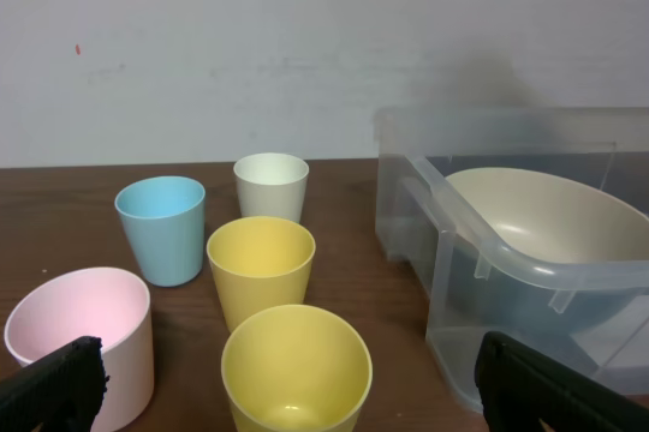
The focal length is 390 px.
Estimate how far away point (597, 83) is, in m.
0.586
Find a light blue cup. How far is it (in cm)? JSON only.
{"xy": [161, 203], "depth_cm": 36.5}
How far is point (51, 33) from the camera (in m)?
0.488
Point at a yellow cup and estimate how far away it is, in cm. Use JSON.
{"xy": [260, 247], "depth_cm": 31.8}
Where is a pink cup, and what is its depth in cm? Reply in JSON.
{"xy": [94, 301], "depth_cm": 25.9}
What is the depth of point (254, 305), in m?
0.265
